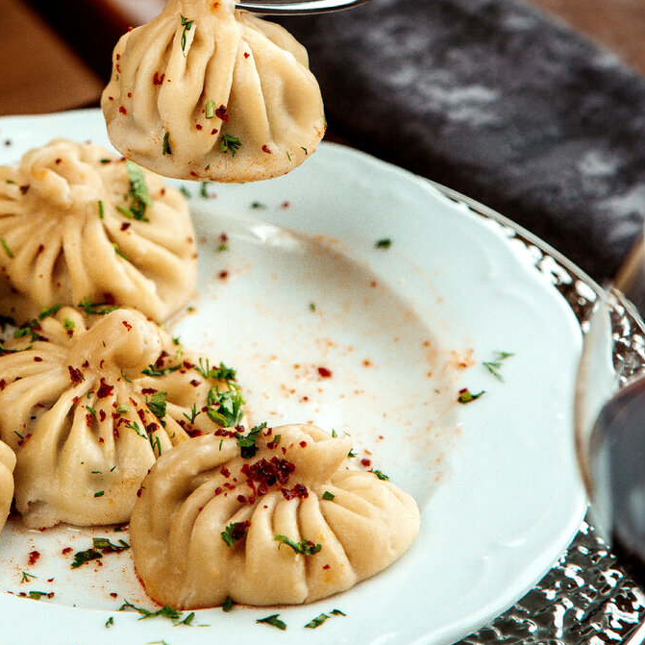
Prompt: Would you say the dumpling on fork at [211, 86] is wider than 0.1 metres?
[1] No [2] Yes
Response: [1] No

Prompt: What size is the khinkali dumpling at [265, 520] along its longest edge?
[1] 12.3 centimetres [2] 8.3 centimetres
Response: [2] 8.3 centimetres

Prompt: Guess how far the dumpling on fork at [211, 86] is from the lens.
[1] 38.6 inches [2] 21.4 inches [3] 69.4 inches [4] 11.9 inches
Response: [2] 21.4 inches

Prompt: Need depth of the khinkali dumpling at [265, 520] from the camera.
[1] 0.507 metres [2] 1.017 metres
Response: [1] 0.507 metres

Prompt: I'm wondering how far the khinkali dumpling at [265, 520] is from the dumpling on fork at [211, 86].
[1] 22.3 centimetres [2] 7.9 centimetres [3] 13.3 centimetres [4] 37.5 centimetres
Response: [3] 13.3 centimetres

